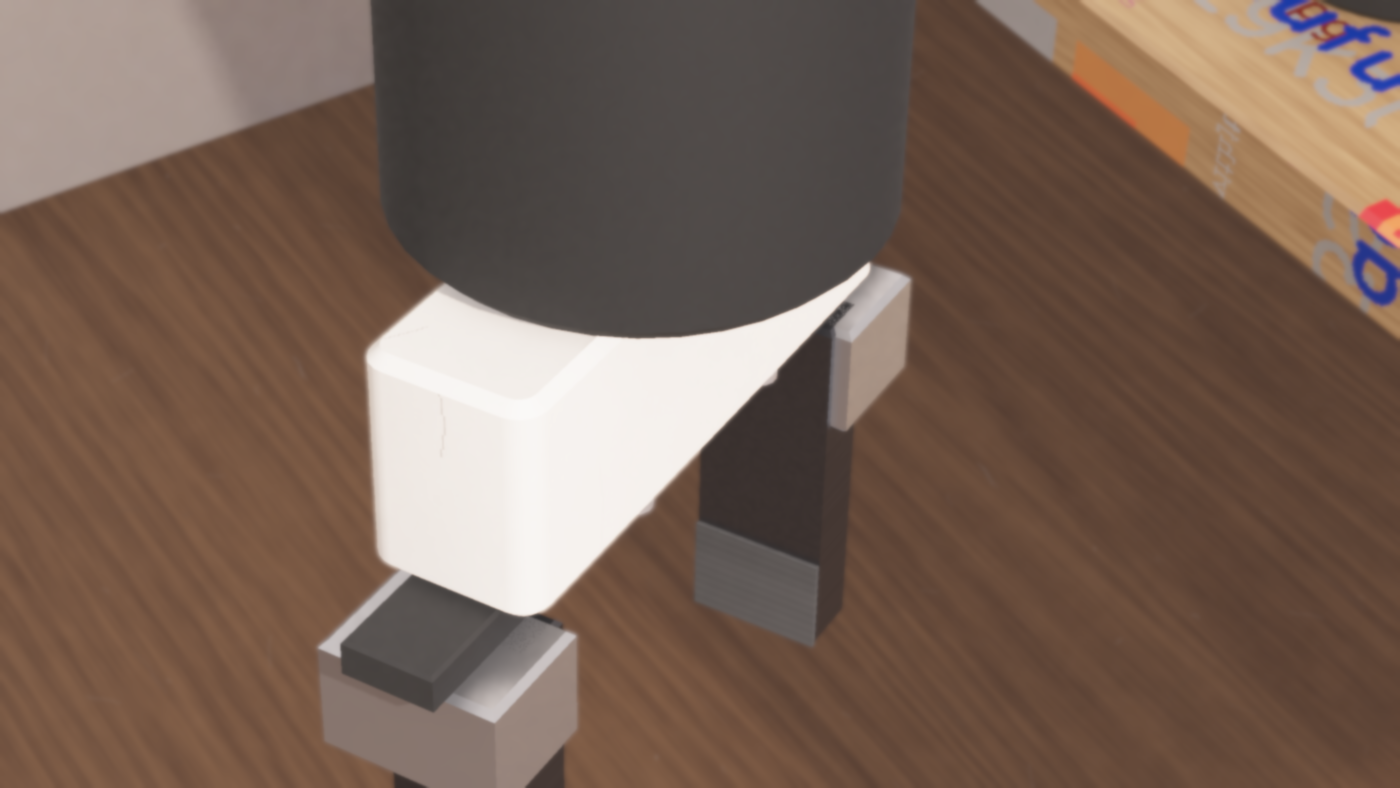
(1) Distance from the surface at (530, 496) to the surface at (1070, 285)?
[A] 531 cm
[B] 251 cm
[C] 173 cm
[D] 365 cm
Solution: [C]
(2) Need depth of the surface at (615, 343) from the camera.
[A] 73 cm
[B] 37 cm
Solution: [B]
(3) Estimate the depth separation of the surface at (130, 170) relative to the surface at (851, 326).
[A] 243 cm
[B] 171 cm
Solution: [B]
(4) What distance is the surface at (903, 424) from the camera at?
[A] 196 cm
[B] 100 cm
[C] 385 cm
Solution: [A]
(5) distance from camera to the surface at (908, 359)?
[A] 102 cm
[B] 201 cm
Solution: [B]
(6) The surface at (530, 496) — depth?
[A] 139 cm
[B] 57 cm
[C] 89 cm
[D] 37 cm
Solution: [D]
